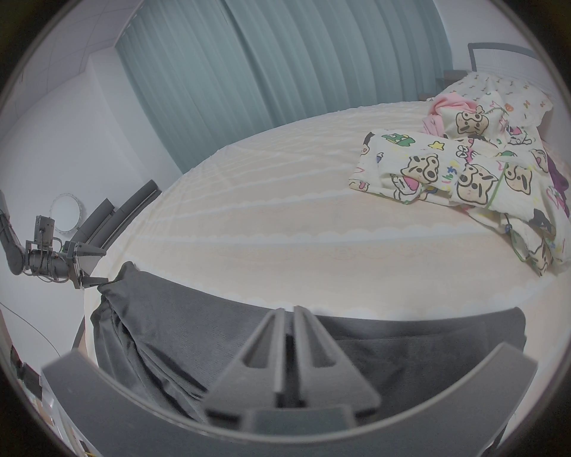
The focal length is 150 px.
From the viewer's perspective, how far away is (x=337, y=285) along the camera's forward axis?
0.377 ft

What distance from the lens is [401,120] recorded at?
0.349 m

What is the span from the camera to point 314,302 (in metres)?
0.112

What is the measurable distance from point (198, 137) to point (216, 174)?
62.15 inches

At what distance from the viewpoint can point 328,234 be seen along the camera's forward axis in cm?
15.5

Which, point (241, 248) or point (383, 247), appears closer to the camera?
point (383, 247)

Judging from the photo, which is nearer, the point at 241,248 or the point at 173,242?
the point at 241,248

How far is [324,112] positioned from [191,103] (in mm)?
1415

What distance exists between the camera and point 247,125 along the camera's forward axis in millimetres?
1329

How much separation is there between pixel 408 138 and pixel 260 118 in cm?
146.6

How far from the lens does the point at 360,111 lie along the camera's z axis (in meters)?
0.605

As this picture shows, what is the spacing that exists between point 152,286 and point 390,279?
31.3cm

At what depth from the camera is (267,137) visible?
29.52 inches

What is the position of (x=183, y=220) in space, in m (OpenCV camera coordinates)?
(-0.244, -0.020, 0.331)

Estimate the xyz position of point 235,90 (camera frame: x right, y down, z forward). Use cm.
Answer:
(-45.5, -127.1, 108.5)

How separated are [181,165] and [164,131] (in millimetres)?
565

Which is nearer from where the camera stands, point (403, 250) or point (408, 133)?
point (403, 250)

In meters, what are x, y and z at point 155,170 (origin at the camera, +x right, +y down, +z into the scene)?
(-1.827, -0.826, 1.704)

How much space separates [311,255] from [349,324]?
7.0 centimetres

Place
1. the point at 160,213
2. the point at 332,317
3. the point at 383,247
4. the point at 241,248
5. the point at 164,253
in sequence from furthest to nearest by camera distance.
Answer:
the point at 160,213 → the point at 164,253 → the point at 241,248 → the point at 383,247 → the point at 332,317

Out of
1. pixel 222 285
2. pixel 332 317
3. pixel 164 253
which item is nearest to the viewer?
pixel 332 317

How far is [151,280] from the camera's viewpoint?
20.3 cm

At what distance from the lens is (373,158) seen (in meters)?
0.181
